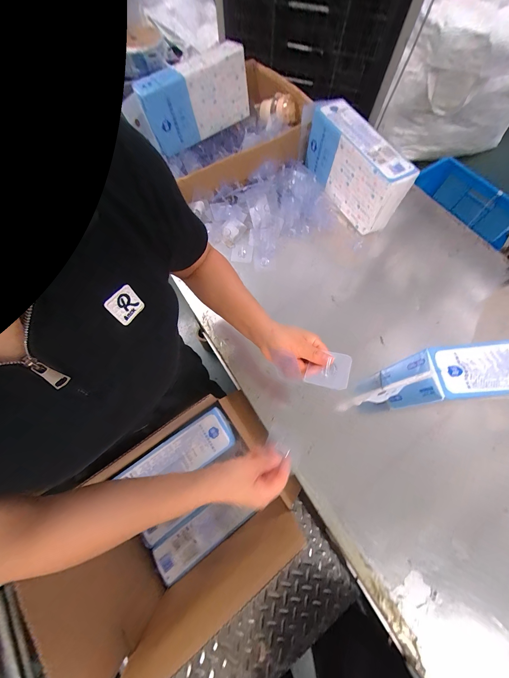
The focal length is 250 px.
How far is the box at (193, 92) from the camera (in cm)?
72.2
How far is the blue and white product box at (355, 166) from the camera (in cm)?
65.5
